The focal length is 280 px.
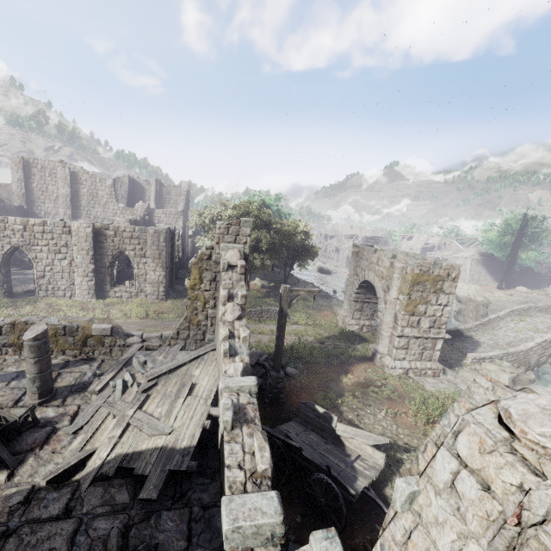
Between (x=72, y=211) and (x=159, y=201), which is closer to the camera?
(x=72, y=211)

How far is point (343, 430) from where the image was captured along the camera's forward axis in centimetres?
812

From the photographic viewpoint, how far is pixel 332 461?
7449mm

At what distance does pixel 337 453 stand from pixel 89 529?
19.2 ft

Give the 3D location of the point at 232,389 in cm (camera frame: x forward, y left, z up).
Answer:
(591, 91, -245)

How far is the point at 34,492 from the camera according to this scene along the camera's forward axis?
5.59 metres

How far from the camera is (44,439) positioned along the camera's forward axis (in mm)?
6859

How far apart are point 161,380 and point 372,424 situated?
7.60 metres

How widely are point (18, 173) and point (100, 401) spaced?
135 feet

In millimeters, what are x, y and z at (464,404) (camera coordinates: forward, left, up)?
(2266, -1554, -1058)

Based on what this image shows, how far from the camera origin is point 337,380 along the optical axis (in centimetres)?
1306

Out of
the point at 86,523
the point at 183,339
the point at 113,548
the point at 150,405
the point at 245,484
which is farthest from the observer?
the point at 183,339

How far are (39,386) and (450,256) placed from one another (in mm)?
63602

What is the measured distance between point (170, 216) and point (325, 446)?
38.3 meters

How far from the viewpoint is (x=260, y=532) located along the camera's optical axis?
3.66m

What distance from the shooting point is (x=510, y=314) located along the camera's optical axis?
21922mm

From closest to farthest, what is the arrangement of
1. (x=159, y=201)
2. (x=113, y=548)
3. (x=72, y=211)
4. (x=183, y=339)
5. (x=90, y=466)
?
(x=113, y=548)
(x=90, y=466)
(x=183, y=339)
(x=72, y=211)
(x=159, y=201)

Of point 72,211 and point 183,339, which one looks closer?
point 183,339

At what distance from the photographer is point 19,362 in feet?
31.7

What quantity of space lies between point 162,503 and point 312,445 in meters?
4.15

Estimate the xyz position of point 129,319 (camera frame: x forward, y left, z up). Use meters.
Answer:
(18.19, 9.63, -2.93)

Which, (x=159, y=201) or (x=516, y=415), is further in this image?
(x=159, y=201)

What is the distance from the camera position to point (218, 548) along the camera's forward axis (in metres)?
4.96
